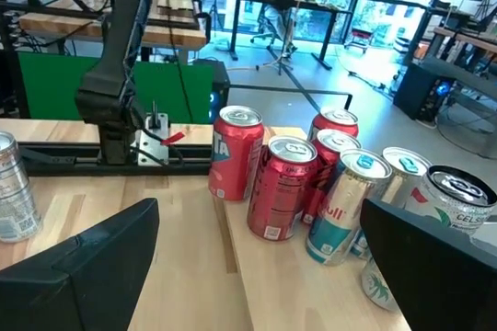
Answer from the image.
Viewing this photo the right way up, on which side of the white black-rimmed can at (453, 197) does the Coca-Cola can at (289, 153) appear: right or left?
Answer: left
To stop the white black-rimmed can at (453, 197) from being pushed sideways into the Coke Zero can at (237, 128), which side of the white black-rimmed can at (453, 197) should a stopper go on, left or right, as the camera sees it?
Answer: left
Would the lens need a longer focus distance for the white black-rimmed can at (453, 197) than for the Coke Zero can at (237, 128)?
Answer: no
For the Coke Zero can at (237, 128) and the white black-rimmed can at (453, 197) to be equally far from the camera by moving only the white black-rimmed can at (453, 197), should the white black-rimmed can at (453, 197) go toward the camera or away from the camera?
Answer: away from the camera
Which of the Coke Zero can at (237, 128) or the white black-rimmed can at (453, 197) has the larger y coordinate if y increases downward in the image?
Answer: the white black-rimmed can
